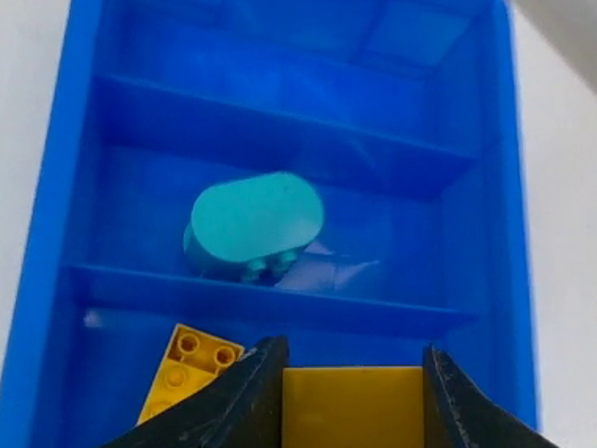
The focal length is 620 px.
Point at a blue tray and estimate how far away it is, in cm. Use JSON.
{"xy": [244, 41], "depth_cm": 34.3}
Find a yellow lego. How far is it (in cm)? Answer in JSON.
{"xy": [341, 411], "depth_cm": 13.4}
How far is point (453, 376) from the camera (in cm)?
12.1
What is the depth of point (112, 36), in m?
0.273
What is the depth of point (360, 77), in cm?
36.8
